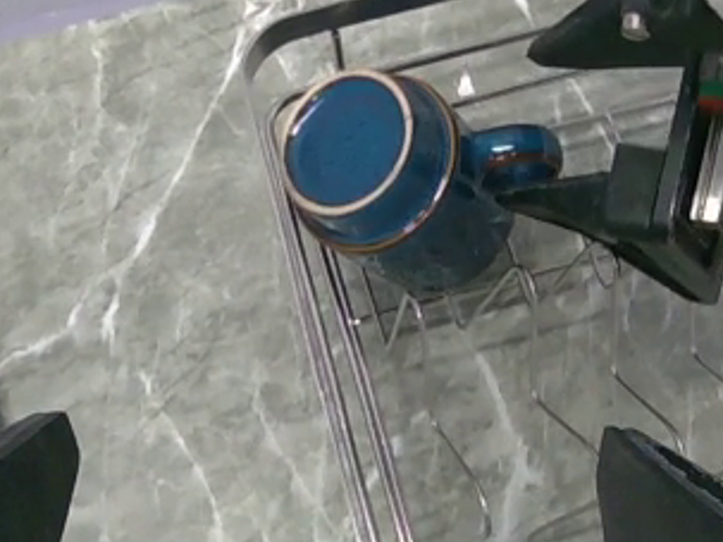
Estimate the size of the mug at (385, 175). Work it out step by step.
Real size: about 9.0 cm
Endpoints: (282, 136), (512, 223)
Size in pixels = sqrt((512 - 282)^2 + (223 - 136)^2) = 246 px
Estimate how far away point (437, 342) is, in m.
0.391
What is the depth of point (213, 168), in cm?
41.9
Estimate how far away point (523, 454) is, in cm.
37.5
